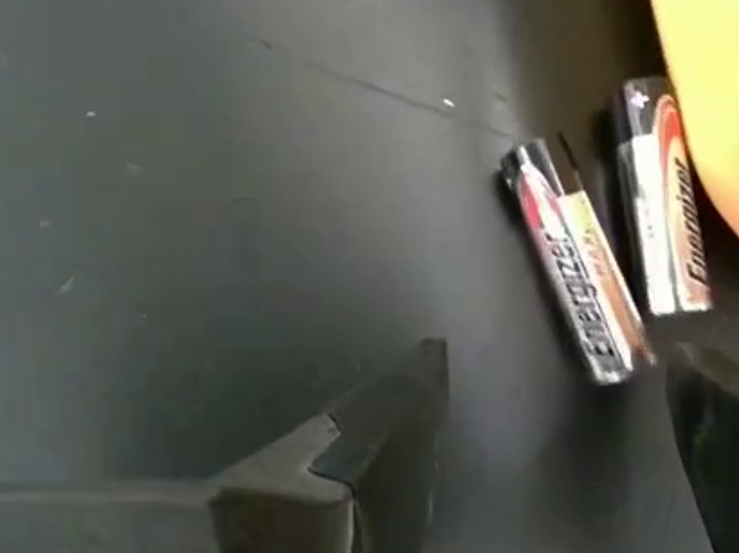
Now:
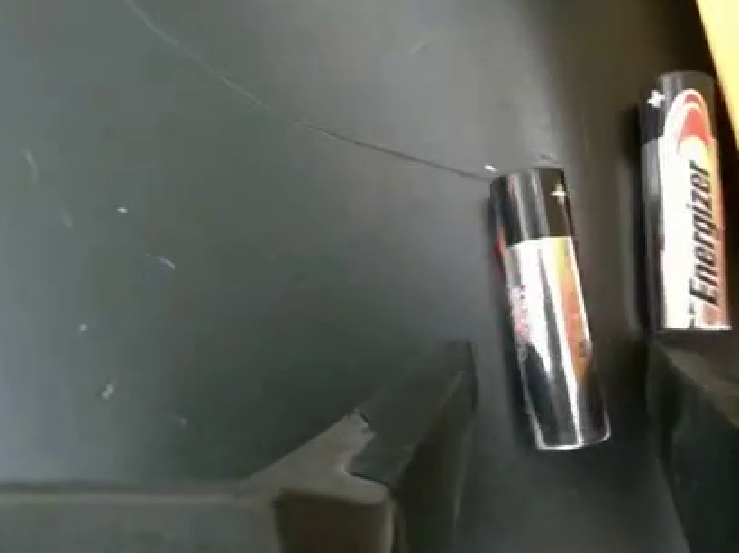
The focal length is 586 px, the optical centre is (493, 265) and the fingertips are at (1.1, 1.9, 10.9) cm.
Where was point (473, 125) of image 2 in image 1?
[438, 67]
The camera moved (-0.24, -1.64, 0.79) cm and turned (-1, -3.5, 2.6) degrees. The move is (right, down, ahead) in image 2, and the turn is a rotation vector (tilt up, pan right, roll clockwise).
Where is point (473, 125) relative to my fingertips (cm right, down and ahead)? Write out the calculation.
Match in image 1: (438, 67)
Lens distortion: small
Corrected for the turn = (438, 67) rotated by (1, 3.5, -2.6) degrees = (465, 58)
Parallax in y = 58 − 125 = -67 px
Pixels from centre = 58 − 265 = -207 px
Depth = (focal length × move down − pixels from centre × move ahead) ÷ parallax = (586 × (-1.64) − (-207) × 0.79) ÷ (-67) = (-961.04 − (-163.53)) ÷ (-67) = -797.51 ÷ (-67) = 11.9 cm
Right of the camera = (x − centre x) × depth ÷ focal length = (473 − 493) × 11.9 ÷ 586 = -0.4 cm
Down from the camera = (y − centre y) × depth ÷ focal length = (125 − 265) × 11.9 ÷ 586 = -2.8 cm
Offset = (right, down, depth) − fingertips = (-0.4, -2.8, 11.9) − (1.1, 1.9, 10.9) = (-1.5, -4.7, 1.0) cm
If I closed now, would that point be between the fingertips? no
